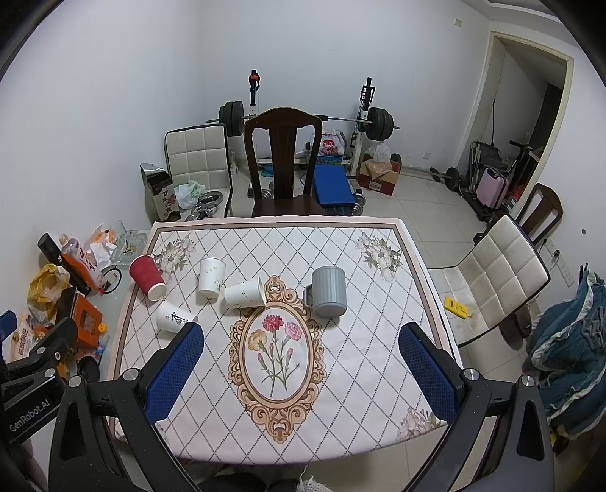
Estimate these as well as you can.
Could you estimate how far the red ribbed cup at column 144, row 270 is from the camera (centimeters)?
51.6 cm
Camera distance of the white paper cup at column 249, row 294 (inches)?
20.2 in
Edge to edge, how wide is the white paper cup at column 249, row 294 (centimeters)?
5.6 cm
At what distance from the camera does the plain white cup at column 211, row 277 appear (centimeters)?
54.1 cm
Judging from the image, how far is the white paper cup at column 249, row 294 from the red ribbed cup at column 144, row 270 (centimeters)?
30.2 cm
